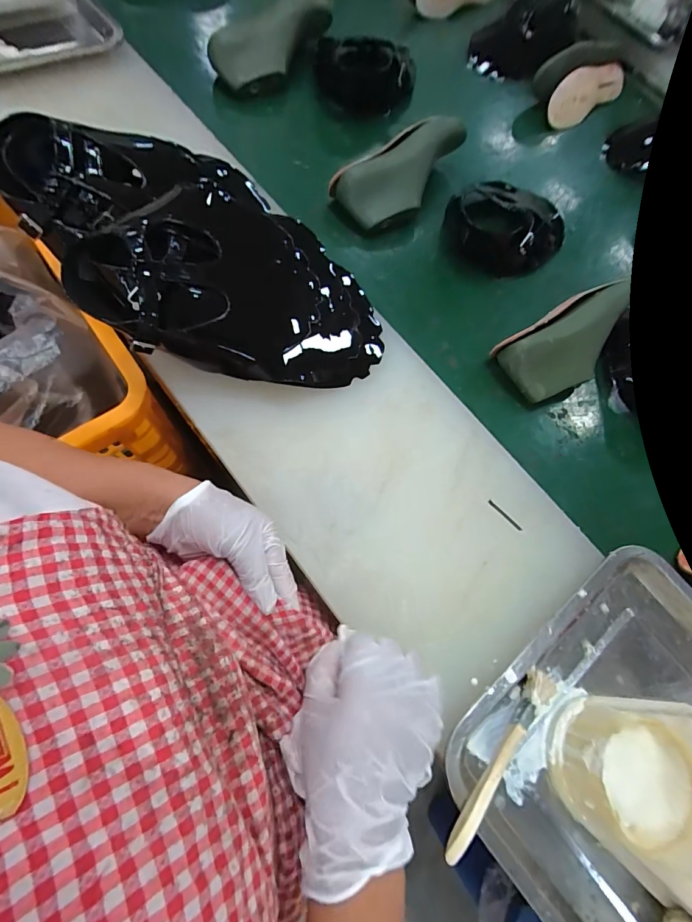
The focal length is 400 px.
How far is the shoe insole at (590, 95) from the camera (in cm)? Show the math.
Opposite edges: (546, 117), (622, 66)
Real span ~ 17.1 cm
Span in pixels = sqrt((622 - 546)**2 + (117 - 66)**2) = 92 px
Depth = focal length * real span / span in pixels = 400 * 17.1 / 92 = 74.3 cm
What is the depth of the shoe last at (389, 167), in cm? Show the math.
Opposite edges: (334, 203), (464, 124)
Real span ~ 22.6 cm
Span in pixels = sqrt((464 - 334)**2 + (203 - 124)**2) = 152 px
Depth = focal length * real span / span in pixels = 400 * 22.6 / 152 = 59.5 cm
